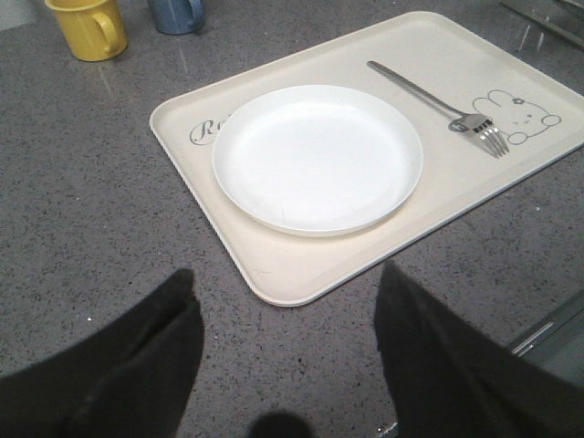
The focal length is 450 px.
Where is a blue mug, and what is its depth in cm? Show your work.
Location: (177, 17)
Edges: (153, 17), (204, 17)
Apparent span = 204 - 153 = 51 px
Actual span ≈ 6.4 cm
Distance = focal length × actual span / apparent span = 450 × 6.4 / 51 = 56.5 cm
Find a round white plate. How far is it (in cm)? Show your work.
Location: (317, 160)
Edges: (213, 160), (422, 160)
Apparent span = 422 - 213 = 209 px
Actual span ≈ 18.0 cm
Distance = focal length × actual span / apparent span = 450 × 18.0 / 209 = 38.8 cm
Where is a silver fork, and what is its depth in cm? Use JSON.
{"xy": [479, 123], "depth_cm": 42.4}
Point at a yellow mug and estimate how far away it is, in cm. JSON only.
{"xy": [92, 25], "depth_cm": 48.9}
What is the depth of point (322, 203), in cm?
37.1
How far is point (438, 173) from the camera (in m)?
0.390
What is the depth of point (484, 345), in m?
0.079
